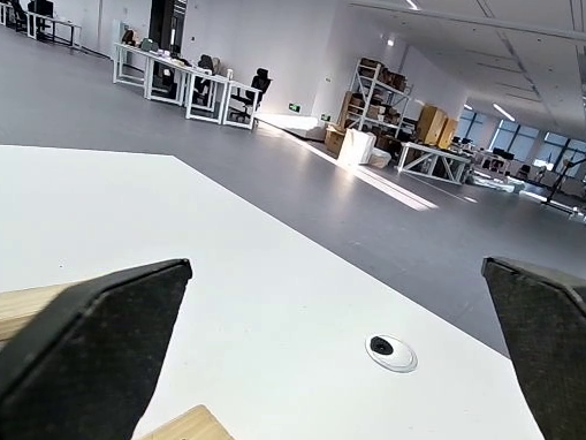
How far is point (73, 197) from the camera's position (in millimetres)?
532

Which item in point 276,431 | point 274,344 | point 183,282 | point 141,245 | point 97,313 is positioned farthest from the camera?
point 141,245

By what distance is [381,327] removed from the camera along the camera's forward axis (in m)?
0.396

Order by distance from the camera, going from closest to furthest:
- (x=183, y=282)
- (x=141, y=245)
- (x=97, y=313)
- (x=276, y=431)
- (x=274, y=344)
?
1. (x=97, y=313)
2. (x=183, y=282)
3. (x=276, y=431)
4. (x=274, y=344)
5. (x=141, y=245)

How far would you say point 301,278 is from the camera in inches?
18.37

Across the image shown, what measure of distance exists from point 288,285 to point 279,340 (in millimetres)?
107

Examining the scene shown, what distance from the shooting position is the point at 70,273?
1.221 feet

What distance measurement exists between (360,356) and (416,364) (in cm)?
6.1

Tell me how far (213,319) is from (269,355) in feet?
0.230

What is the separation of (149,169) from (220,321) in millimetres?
471

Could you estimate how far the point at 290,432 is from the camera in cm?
24.6

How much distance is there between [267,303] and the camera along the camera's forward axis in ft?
1.293

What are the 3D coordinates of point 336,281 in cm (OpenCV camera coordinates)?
(6.2, 8.6, 47.9)

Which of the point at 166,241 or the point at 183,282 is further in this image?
the point at 166,241

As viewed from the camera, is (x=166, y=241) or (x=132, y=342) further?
(x=166, y=241)

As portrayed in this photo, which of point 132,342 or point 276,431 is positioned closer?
point 132,342

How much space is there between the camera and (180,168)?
779 millimetres

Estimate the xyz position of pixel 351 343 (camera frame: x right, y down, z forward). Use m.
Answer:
(0.062, 0.131, 0.356)

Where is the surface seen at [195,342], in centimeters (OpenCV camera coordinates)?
(-8.6, 10.9, 31.3)

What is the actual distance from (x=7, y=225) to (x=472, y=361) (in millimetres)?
548

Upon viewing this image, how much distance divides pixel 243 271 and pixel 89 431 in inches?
15.04

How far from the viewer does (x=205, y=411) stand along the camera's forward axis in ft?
0.696

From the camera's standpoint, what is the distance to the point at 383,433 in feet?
0.853
